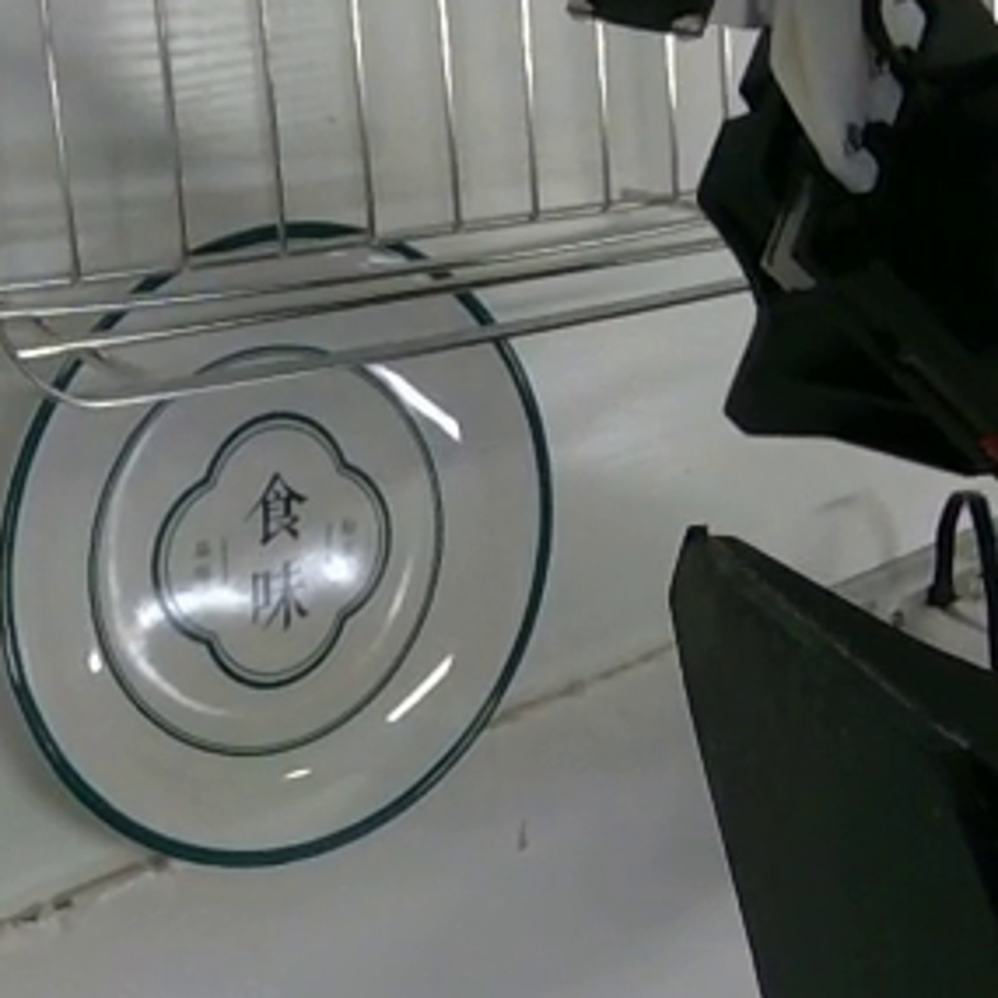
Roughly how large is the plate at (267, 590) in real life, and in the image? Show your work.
Physical size ~ 13.4 cm
Edge pixels: (254, 388), (314, 853)
Size in the image = sqrt((314 - 254)**2 + (853 - 388)**2) = 469 px
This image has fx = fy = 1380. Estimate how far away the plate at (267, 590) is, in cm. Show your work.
Distance = focal length * physical size / size in the image = 1380 * 13.4 / 469 = 39.4 cm
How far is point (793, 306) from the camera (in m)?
0.301
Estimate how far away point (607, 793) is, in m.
0.475
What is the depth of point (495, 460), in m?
0.428
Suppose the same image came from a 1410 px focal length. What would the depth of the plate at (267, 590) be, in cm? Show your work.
Distance = focal length * physical size / size in the image = 1410 * 13.4 / 469 = 40.3 cm
